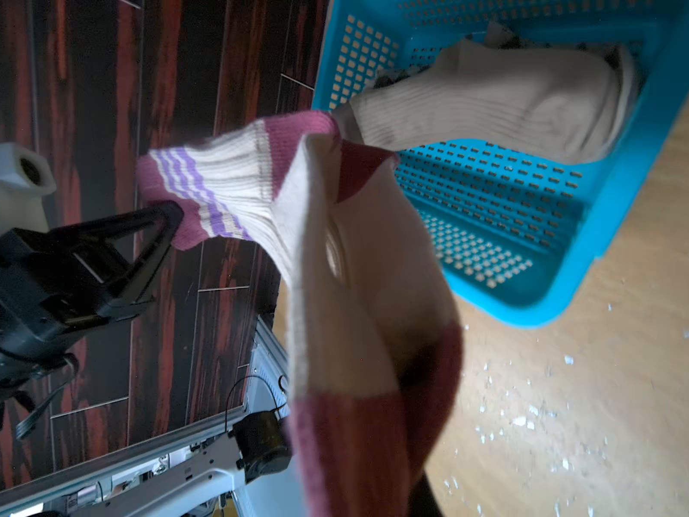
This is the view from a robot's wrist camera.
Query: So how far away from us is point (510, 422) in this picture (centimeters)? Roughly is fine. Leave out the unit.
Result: 29
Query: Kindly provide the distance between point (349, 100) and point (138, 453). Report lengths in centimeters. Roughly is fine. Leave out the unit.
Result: 86
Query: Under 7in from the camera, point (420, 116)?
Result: nope
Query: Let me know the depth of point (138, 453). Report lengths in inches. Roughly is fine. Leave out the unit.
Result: 29
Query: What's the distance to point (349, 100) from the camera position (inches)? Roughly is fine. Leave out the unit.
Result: 15
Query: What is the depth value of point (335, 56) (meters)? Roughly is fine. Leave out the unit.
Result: 0.35
